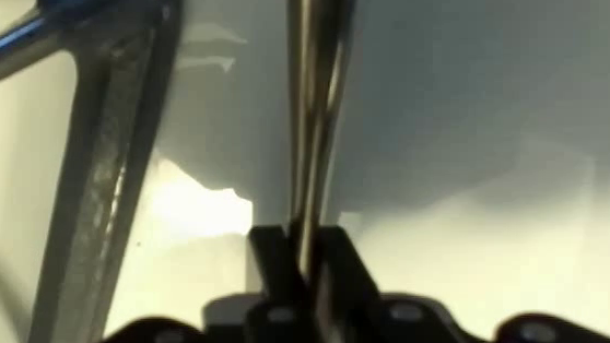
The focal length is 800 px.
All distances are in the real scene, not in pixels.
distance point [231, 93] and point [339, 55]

1.2 inches

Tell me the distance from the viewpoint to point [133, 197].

7.3 inches

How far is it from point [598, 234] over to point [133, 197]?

4.0 inches

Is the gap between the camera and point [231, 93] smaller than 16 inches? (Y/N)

Y

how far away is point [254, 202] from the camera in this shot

7.4 inches

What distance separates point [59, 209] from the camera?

7.6 inches

